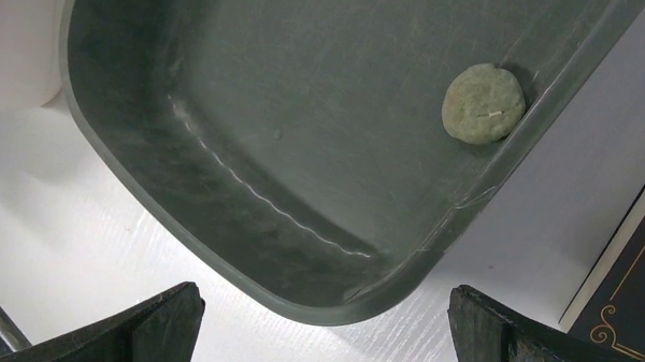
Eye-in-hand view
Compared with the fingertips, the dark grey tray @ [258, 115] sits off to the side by 4.8 cm to the left.
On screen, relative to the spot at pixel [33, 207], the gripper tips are lower.
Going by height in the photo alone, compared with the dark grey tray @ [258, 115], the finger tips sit lower.
